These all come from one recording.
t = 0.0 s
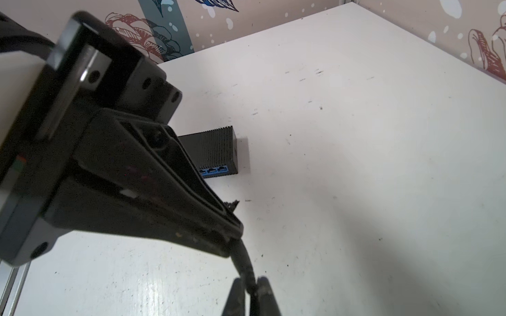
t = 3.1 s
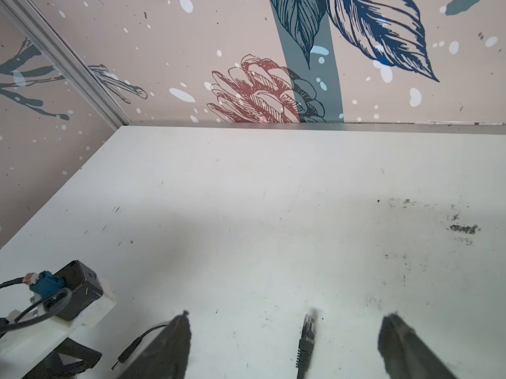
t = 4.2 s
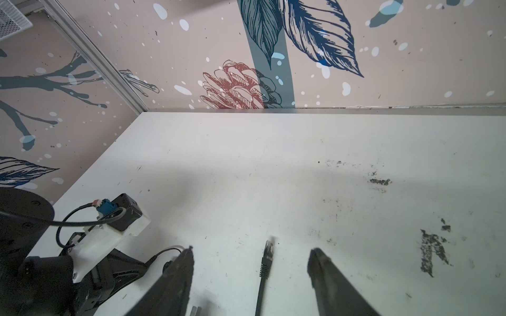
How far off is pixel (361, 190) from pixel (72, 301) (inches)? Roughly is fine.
Around 16 inches.

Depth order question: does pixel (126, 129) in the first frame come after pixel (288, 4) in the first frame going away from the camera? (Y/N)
N.

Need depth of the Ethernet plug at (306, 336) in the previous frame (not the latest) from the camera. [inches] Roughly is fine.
Around 10 inches.

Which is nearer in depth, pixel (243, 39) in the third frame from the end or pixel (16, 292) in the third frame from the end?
Pixel (16, 292) in the third frame from the end.

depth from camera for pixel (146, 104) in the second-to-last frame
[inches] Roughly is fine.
Around 27 inches.

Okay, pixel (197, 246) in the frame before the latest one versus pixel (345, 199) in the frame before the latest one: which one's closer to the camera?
Pixel (345, 199) in the frame before the latest one.

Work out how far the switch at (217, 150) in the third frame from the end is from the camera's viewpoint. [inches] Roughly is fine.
Around 13 inches.

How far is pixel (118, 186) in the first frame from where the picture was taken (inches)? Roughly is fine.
Around 4 inches.

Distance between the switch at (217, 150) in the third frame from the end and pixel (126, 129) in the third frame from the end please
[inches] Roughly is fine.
Around 9 inches.

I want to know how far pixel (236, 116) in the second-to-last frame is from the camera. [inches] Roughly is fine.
Around 23 inches.

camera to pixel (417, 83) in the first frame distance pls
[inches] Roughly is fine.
Around 15 inches.

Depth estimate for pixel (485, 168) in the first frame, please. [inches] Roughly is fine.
Around 11 inches.

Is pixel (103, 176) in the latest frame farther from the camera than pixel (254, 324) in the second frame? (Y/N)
Y.

